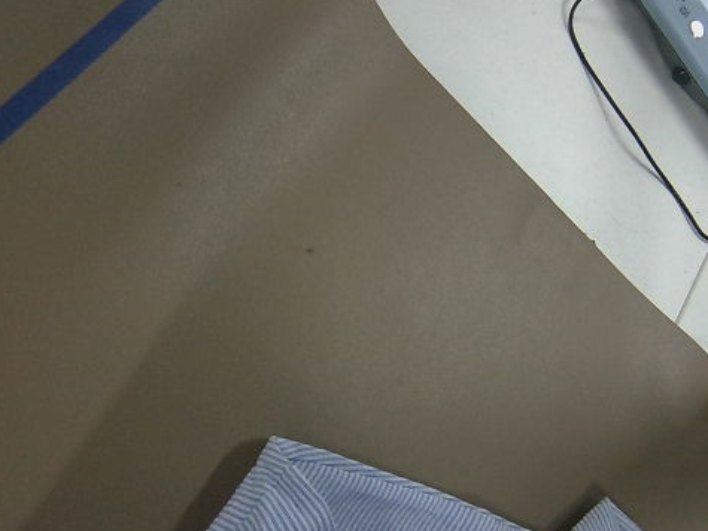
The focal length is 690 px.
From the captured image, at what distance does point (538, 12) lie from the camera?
1.779ft

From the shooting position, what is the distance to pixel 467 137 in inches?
13.95

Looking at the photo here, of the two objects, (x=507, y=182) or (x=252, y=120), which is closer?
(x=252, y=120)

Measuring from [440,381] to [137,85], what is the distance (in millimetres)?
184

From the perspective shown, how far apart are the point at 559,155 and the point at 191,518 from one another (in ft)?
1.262

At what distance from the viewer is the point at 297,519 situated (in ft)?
0.873

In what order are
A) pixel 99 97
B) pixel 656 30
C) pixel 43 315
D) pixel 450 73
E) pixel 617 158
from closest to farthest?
pixel 43 315, pixel 99 97, pixel 450 73, pixel 617 158, pixel 656 30

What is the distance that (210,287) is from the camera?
0.928ft

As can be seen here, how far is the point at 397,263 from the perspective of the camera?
1.062ft

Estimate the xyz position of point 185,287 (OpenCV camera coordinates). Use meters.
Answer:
(-0.067, 0.009, 0.278)

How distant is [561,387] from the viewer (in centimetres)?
35.3

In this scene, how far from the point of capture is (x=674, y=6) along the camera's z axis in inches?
22.26

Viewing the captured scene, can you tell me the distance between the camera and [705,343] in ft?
1.834

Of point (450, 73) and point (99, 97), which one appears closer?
point (99, 97)

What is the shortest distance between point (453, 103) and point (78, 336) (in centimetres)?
21.1

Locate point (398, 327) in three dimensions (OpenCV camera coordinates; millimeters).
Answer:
(21, 28, 318)

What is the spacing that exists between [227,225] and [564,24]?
15.12 inches

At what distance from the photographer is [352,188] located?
0.320m

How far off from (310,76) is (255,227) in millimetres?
78

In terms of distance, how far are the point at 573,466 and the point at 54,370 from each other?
0.248 metres

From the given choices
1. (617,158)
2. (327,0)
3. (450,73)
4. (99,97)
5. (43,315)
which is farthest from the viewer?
(617,158)

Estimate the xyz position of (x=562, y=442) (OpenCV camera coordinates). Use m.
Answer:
(0.106, 0.089, 0.348)

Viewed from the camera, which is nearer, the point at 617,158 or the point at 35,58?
the point at 35,58
